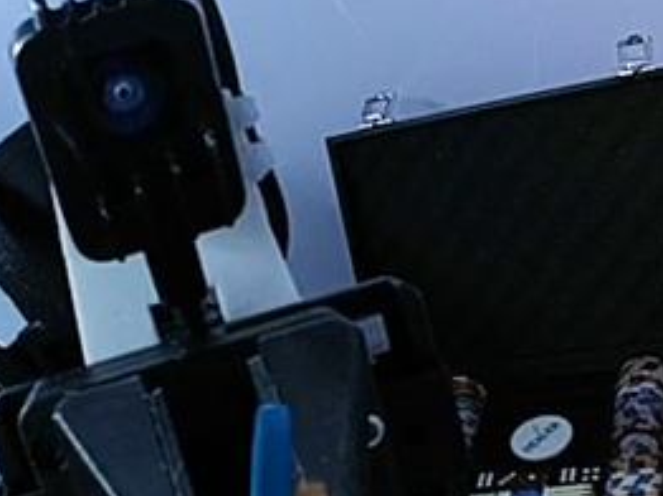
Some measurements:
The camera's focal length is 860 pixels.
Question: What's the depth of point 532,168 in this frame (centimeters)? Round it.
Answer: Estimated at 63 cm.

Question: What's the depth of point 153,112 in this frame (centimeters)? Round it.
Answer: Estimated at 16 cm.

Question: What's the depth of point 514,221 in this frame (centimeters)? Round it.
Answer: Estimated at 64 cm.

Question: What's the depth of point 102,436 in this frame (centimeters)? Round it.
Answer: Estimated at 15 cm.

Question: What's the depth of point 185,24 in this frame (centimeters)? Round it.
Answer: Estimated at 15 cm.

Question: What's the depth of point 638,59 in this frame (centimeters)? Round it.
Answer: Estimated at 59 cm.

